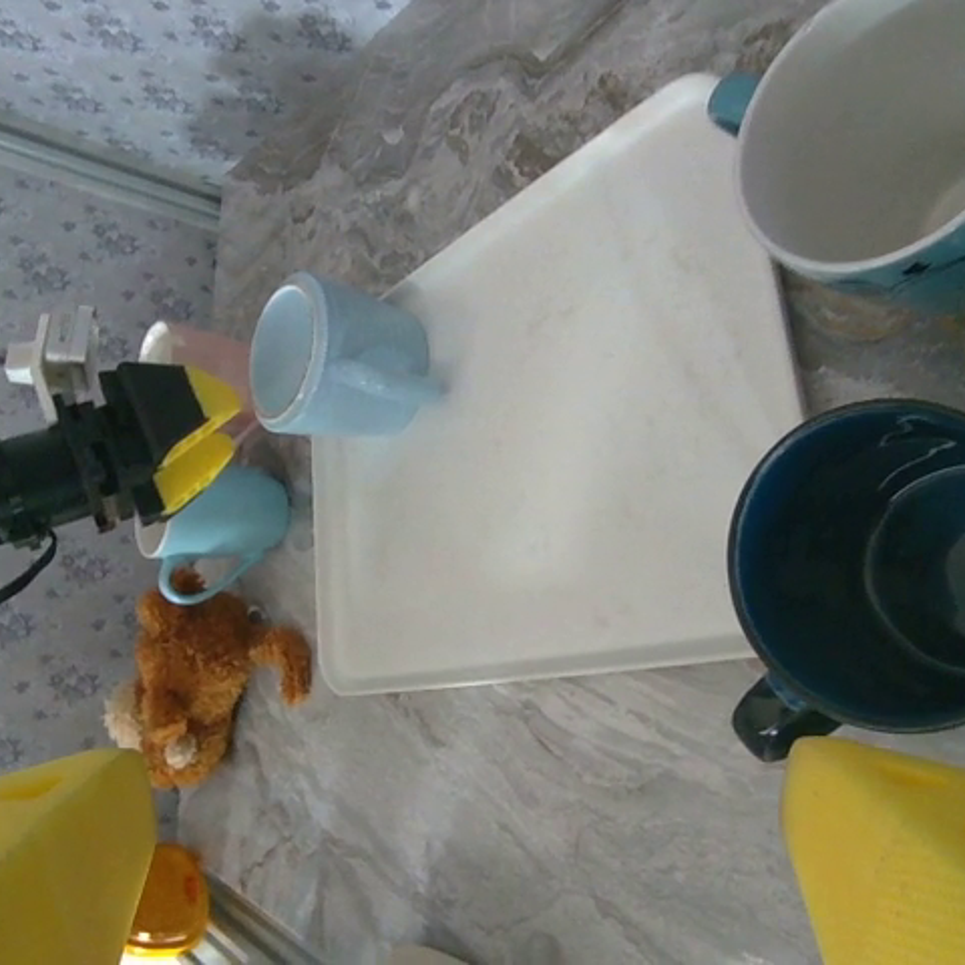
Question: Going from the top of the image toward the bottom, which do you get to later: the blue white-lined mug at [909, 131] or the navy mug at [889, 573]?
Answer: the navy mug

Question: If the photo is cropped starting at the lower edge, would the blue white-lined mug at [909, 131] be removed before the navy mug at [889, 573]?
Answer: no

